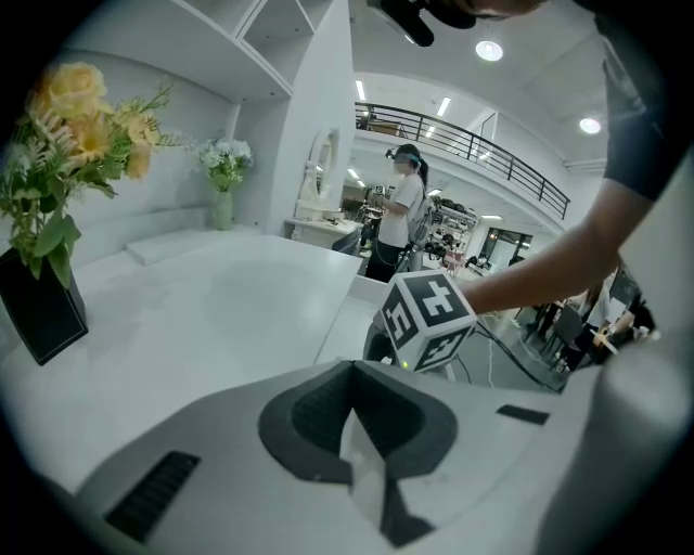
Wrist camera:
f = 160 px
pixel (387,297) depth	17.1 cm
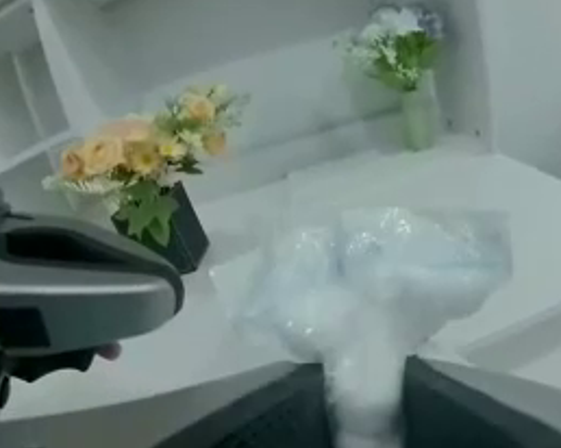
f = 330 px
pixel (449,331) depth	25.3 cm
